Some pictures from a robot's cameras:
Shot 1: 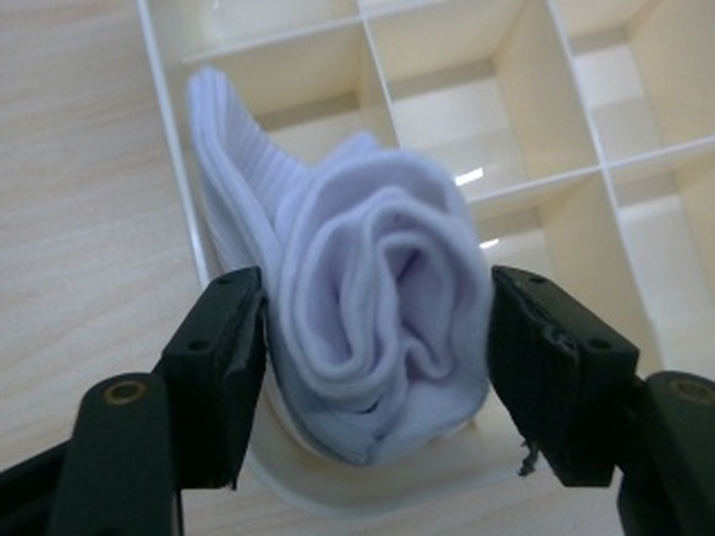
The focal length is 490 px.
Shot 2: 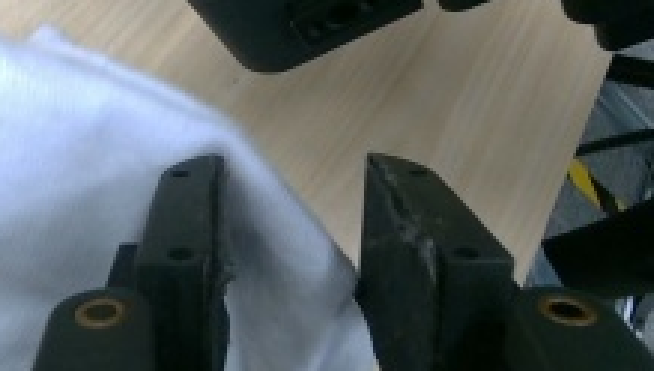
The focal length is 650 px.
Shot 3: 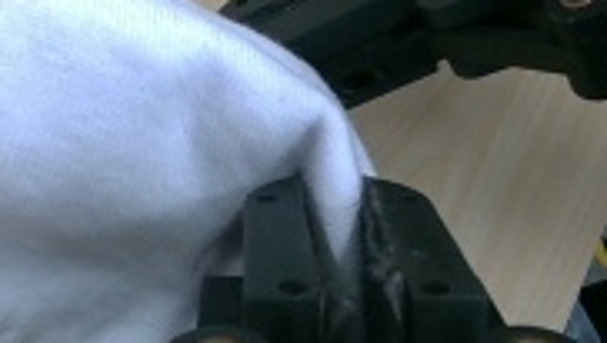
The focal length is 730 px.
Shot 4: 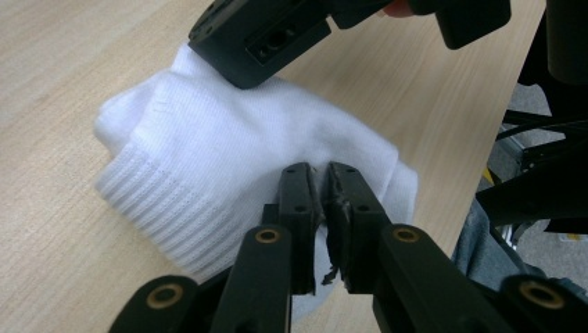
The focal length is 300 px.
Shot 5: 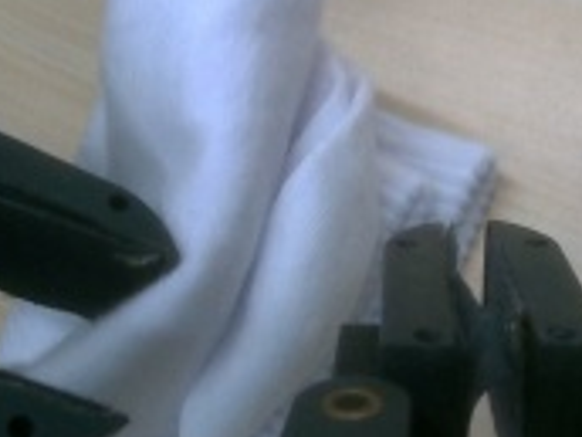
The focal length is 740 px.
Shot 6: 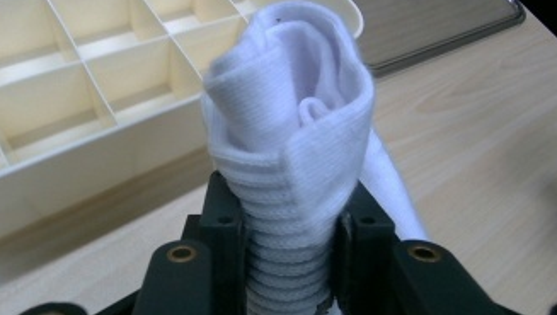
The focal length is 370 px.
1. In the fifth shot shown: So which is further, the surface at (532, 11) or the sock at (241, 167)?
surface at (532, 11)
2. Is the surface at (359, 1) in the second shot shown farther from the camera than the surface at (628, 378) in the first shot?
yes
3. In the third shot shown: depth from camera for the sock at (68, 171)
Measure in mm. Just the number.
79
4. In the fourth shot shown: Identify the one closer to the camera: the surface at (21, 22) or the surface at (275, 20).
surface at (275, 20)
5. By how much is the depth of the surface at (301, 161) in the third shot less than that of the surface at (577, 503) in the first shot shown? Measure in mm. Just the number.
97
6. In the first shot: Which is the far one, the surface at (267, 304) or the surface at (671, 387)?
surface at (267, 304)
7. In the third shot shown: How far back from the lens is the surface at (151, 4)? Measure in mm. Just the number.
80
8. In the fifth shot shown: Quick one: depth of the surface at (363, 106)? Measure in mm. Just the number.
113
